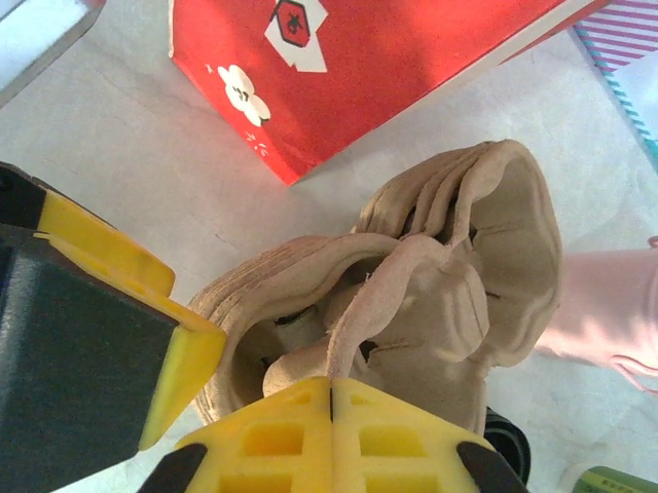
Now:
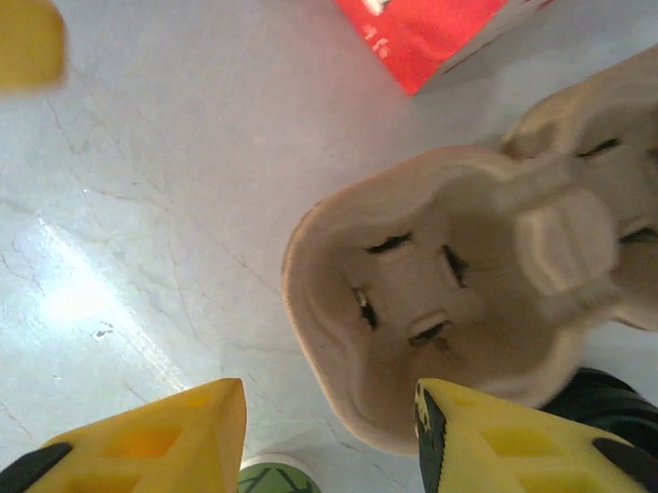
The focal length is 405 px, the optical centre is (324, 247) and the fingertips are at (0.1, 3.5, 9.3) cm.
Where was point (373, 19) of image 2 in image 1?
[253, 128]
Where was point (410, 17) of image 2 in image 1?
[286, 134]
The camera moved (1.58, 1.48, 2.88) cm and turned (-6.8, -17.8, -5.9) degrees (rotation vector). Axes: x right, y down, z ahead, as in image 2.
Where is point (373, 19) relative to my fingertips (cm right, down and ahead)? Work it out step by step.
Same point in image 1: (253, 128)
Lens distortion: small
With the camera's turn undone = (253, 128) rotated by (6.8, 17.8, 5.9) degrees = (395, 73)
Parallax in y = 73 - 19 = 54 px
Pixels from centre = 73 - 247 = -174 px
Depth = (focal length · move down - pixels from centre · move ahead) / parallax = (405 · 1.48 - (-174) · 2.88) / 54 = (599.4 - (-501.12)) / 54 = 1100.52 / 54 = 20.4 cm
Right of the camera ≈ 2.5 cm
Down from the camera ≈ -11.7 cm
From the fingertips = (right, down, depth) - fingertips = (2.5, -11.7, 20.4) - (0.1, 3.5, 9.3) = (2.4, -15.2, 11.1) cm
Between the fingers? no
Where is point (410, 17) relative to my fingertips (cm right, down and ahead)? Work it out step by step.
Same point in image 1: (286, 134)
Lens distortion: small
With the camera's turn undone = (286, 134) rotated by (6.8, 17.8, 5.9) degrees = (430, 80)
Parallax in y = 80 - 17 = 63 px
Pixels from centre = 80 - 247 = -167 px
Depth = (focal length · move down - pixels from centre · move ahead) / parallax = (405 · 1.48 - (-167) · 2.88) / 63 = (599.4 - (-480.96)) / 63 = 1080.36 / 63 = 17.1 cm
Right of the camera = (x - centre x) · depth / focal length = (410 - 324) · 17.1 / 405 = 3.6 cm
Down from the camera = (y - centre y) · depth / focal length = (17 - 247) · 17.1 / 405 = -9.7 cm
From the fingertips = (right, down, depth) - fingertips = (3.6, -9.7, 17.1) - (0.1, 3.5, 9.3) = (3.5, -13.2, 7.8) cm
Between the fingers? no
